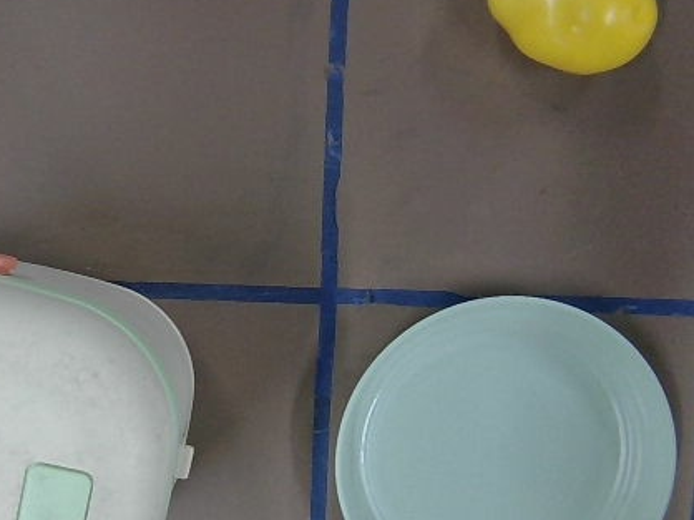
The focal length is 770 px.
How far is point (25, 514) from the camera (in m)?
0.299
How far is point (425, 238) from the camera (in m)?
0.465
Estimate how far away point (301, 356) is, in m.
0.476
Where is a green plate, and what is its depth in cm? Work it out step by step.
Location: (507, 439)
Edge pixels: (336, 458), (674, 458)
Span in pixels = 674 − 336 = 338 px
Physical span ≈ 20.6 cm
Distance = focal length × physical span / span in pixels = 770 × 20.6 / 338 = 46.9 cm
